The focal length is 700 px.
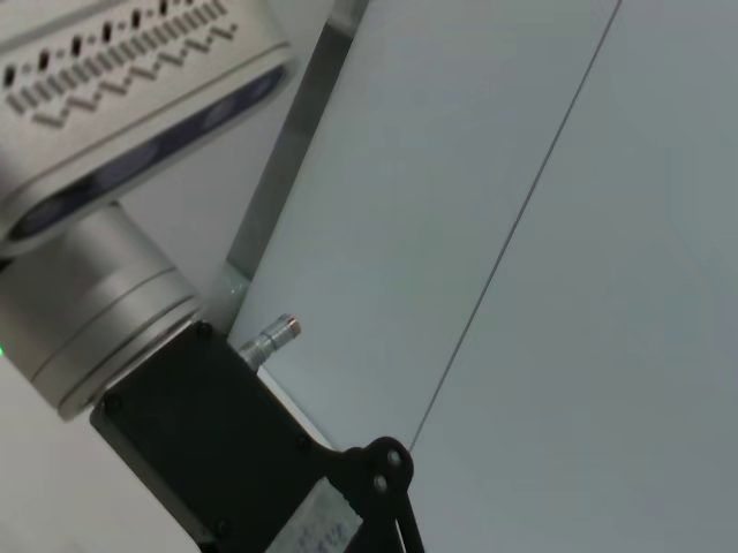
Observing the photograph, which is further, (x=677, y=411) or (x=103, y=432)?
(x=677, y=411)

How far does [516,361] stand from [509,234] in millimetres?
94

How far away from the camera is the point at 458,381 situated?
0.54 m

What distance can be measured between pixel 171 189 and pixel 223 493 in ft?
1.67

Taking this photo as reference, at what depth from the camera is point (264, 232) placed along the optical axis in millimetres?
776

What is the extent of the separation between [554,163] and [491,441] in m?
0.21

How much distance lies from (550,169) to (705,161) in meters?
0.11

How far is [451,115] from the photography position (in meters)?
0.57

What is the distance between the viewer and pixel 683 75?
1.438 ft

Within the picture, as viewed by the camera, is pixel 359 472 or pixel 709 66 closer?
pixel 359 472

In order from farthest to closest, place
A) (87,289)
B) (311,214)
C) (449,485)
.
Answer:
(311,214)
(449,485)
(87,289)

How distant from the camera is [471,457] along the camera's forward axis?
52.4 cm

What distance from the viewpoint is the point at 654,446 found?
0.43 metres

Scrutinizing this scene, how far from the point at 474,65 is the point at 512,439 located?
29.4 centimetres

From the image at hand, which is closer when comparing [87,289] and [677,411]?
[87,289]

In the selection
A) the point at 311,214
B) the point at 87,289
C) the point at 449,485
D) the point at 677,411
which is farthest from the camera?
the point at 311,214

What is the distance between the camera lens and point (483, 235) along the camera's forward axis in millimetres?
538

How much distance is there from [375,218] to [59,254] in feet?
1.50

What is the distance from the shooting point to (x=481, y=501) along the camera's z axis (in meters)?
0.51

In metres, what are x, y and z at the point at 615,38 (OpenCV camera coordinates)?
(0.162, -0.163, 0.478)

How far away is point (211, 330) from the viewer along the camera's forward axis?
0.657ft

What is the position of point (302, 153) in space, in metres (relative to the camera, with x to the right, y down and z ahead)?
(-0.077, -0.130, 0.727)

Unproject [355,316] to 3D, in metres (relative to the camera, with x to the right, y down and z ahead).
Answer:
(-0.019, 0.034, 0.628)
